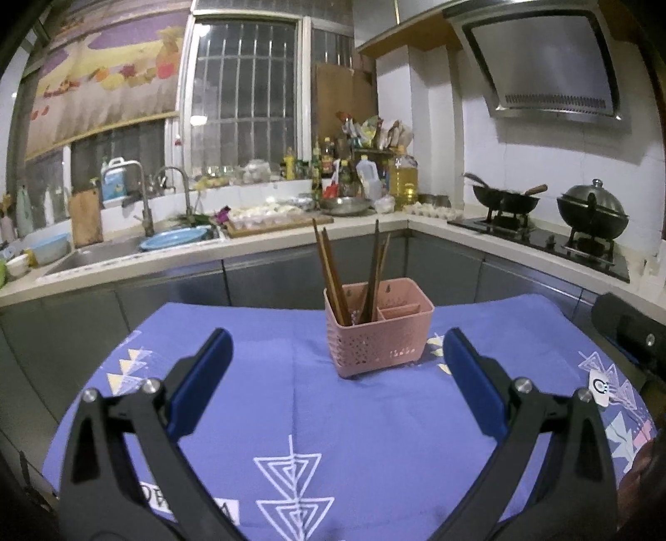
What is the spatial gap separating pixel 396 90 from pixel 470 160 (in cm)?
61.0

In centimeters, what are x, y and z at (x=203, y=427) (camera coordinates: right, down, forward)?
(-18.6, 22.8, 26.8)

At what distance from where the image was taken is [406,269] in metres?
1.138

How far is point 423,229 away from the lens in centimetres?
100.1

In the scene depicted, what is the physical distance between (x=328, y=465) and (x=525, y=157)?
4.606ft

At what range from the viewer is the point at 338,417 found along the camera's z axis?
31.0 cm

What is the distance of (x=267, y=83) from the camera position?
127.8 centimetres

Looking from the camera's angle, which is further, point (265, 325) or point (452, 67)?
point (452, 67)

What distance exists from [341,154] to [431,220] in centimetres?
64.2

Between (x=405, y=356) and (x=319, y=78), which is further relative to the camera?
(x=319, y=78)

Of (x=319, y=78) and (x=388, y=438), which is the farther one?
(x=319, y=78)

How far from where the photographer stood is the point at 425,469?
22.3cm

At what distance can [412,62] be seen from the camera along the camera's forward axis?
111.8 cm

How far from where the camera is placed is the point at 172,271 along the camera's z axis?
66.4cm

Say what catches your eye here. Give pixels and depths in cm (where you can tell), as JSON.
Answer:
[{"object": "stove", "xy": [540, 236], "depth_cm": 76.3}, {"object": "purple patterned cloth", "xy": [324, 415], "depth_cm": 31.4}, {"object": "pink perforated utensil holder", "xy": [378, 328], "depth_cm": 36.2}, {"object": "sink", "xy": [104, 253]}, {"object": "L-shaped kitchen counter", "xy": [291, 236], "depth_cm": 82.6}]

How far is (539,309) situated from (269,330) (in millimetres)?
688

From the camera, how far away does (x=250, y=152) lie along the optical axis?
4.488 ft

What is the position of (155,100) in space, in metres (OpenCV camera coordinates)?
(-0.928, -0.835, 0.859)
